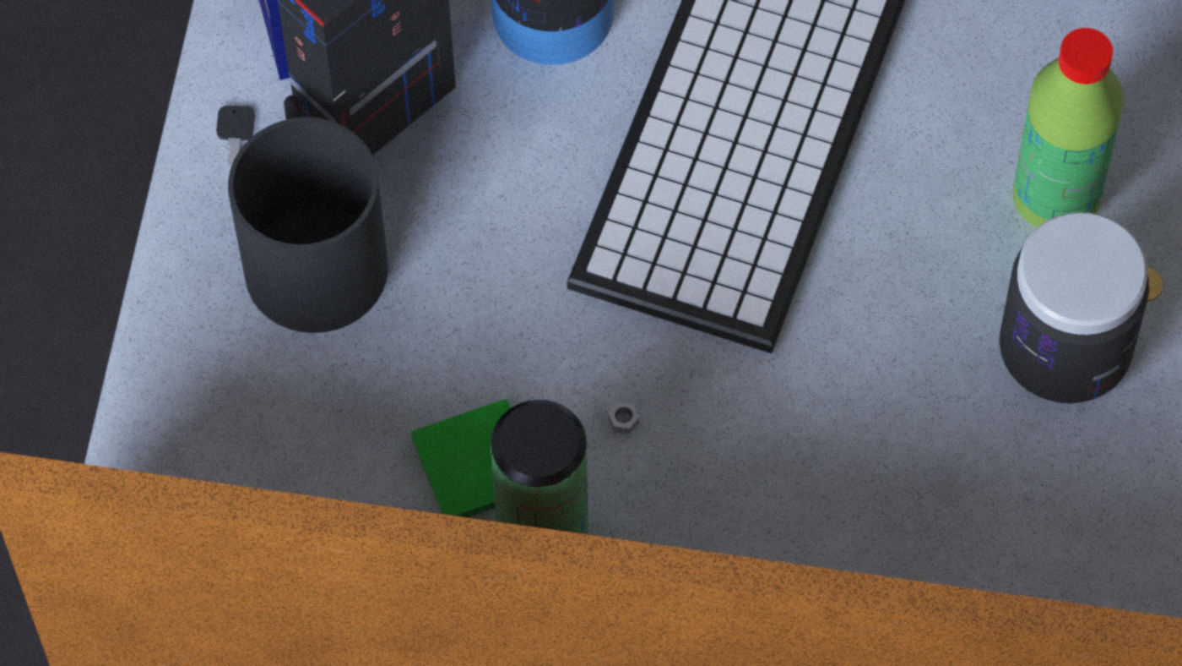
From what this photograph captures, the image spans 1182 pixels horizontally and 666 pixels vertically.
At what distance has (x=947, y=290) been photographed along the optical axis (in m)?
2.311

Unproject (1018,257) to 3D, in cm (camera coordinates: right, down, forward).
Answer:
(24.8, -4.4, 222.5)

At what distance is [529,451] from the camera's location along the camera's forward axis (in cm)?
211.8

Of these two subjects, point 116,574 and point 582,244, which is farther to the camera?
point 582,244

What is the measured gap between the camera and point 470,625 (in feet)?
6.999

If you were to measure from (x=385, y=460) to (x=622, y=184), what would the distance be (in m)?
0.225

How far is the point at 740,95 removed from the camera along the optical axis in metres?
2.353

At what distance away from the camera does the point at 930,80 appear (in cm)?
237.7

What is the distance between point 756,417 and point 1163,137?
31.6 cm

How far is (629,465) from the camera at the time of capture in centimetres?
226.2

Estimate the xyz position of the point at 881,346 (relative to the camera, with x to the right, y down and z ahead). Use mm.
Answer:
(173, 8, 2295)

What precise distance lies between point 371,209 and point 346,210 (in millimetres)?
114

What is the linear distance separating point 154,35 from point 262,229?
1.157 m

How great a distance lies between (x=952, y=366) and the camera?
2.289 metres

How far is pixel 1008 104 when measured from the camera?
7.771ft

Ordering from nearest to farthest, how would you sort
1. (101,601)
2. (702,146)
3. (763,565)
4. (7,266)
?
(763,565)
(101,601)
(702,146)
(7,266)

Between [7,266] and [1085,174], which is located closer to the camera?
[1085,174]
